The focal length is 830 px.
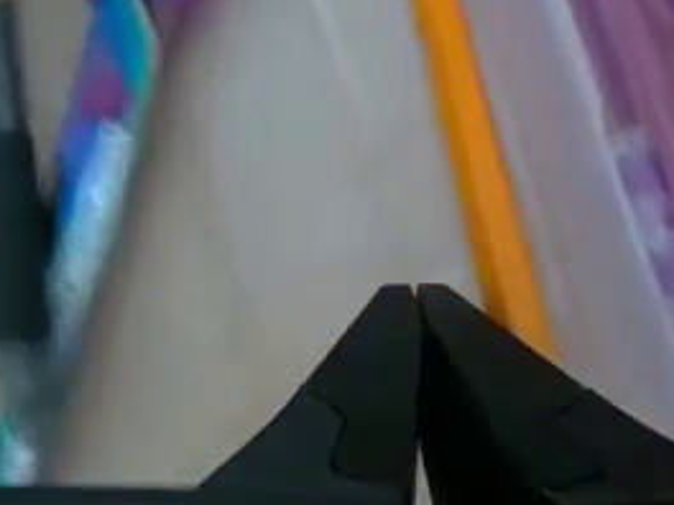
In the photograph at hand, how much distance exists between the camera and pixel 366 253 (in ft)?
0.48

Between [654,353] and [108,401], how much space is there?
0.302 ft

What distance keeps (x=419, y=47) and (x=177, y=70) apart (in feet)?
0.15

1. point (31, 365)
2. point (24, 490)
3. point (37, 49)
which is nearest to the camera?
point (24, 490)

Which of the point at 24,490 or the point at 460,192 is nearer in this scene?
the point at 24,490

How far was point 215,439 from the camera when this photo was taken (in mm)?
143

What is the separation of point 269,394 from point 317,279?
0.02m

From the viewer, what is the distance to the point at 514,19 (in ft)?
0.48

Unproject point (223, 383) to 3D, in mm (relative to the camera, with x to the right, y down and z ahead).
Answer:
(-20, 22, 144)

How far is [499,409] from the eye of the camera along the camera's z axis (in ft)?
0.24

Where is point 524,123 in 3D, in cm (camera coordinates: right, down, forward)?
(3.3, -2.3, 14.4)

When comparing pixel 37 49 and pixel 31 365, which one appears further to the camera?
pixel 37 49

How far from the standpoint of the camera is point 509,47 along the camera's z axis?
147 millimetres

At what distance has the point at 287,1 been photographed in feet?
0.51

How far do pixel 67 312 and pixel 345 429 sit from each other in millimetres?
86

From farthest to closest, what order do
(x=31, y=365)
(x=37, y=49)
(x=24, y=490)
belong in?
(x=37, y=49) → (x=31, y=365) → (x=24, y=490)

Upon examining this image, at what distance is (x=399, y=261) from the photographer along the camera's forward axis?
14.4 cm

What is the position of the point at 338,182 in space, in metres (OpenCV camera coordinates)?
(0.000, -0.013, 0.148)

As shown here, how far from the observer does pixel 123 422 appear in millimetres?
146

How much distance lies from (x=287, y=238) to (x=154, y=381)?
0.03 metres

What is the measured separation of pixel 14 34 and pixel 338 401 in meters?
0.12

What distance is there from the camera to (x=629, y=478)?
61mm
